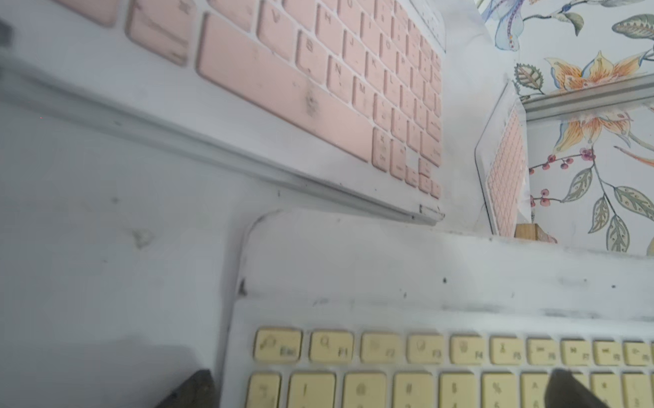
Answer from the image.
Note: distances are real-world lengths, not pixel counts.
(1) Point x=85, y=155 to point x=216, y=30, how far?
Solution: 4.4 centimeters
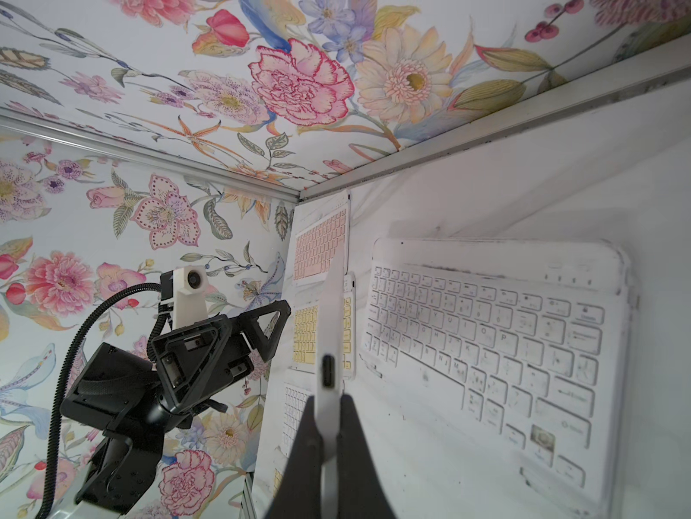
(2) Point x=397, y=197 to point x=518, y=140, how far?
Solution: 16.1 centimeters
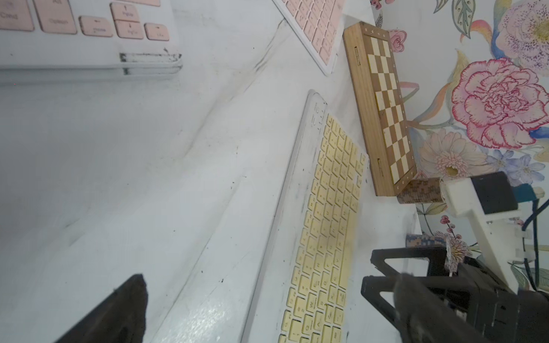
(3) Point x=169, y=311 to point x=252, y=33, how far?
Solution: 21.5 centimeters
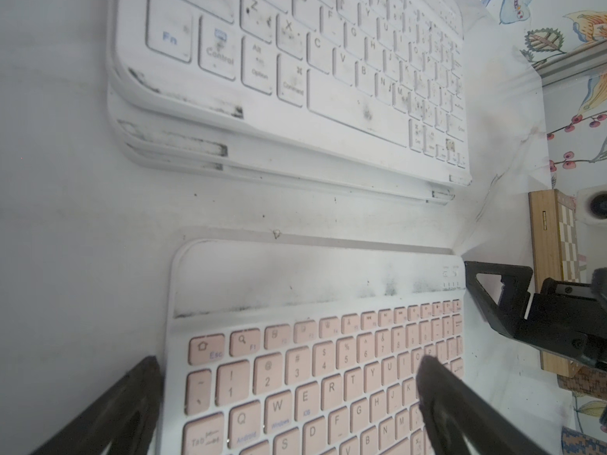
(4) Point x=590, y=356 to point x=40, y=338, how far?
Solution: 32.7 centimeters
